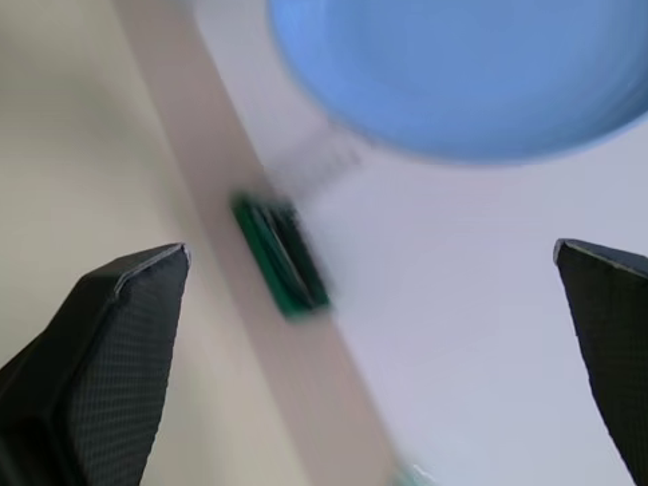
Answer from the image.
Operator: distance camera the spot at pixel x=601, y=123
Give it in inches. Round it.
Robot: 8 in
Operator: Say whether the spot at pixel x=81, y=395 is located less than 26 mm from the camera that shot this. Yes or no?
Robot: No
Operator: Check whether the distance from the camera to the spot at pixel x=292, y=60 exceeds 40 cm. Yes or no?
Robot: No
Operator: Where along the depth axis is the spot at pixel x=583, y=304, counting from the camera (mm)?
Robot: 94 mm
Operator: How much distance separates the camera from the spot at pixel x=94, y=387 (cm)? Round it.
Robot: 6 cm
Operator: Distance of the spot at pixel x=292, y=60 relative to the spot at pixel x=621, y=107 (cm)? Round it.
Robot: 13 cm
